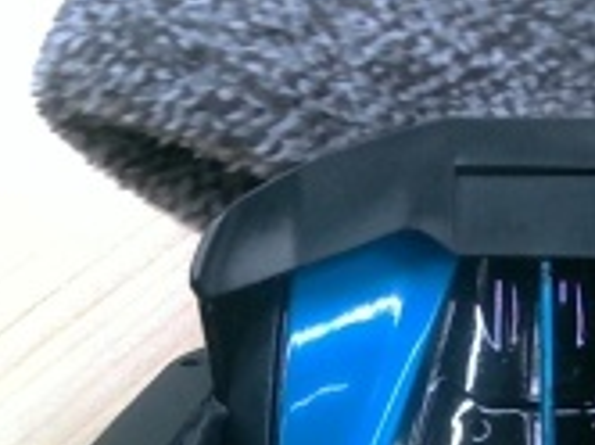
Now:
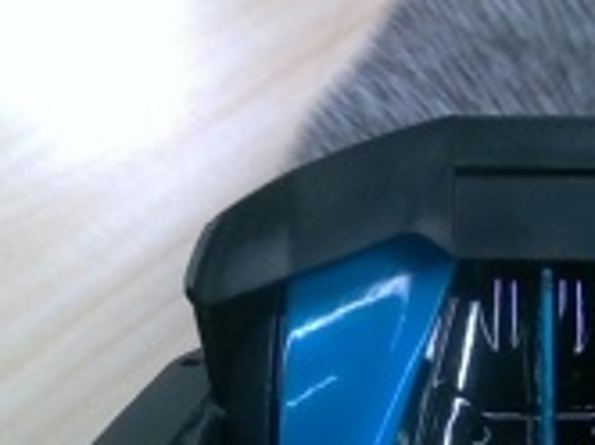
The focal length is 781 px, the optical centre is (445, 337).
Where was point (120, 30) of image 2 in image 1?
out of view
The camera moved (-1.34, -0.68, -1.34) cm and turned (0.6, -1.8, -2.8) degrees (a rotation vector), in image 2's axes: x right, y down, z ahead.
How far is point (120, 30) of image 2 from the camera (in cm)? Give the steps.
In image 1: out of view, so can't triangulate
Depth by eye ≈ 27.1 cm
